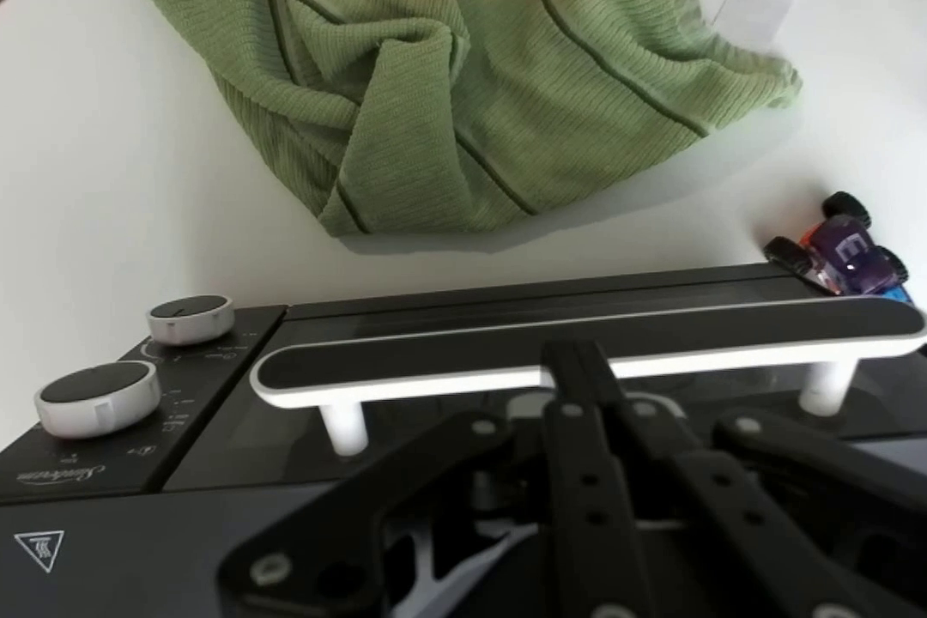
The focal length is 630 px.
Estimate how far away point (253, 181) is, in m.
0.381
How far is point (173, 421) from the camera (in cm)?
24.5
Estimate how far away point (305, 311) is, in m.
0.366
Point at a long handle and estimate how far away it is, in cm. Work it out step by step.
Location: (421, 360)
Opposite edges: (269, 403), (917, 349)
Size in pixels = √((917 − 269)² + (403 − 349)²) = 650 px
Physical size ≈ 18.9 cm
Distance from the camera = focal length × physical size / size in pixels = 630 × 18.9 / 650 = 18.3 cm
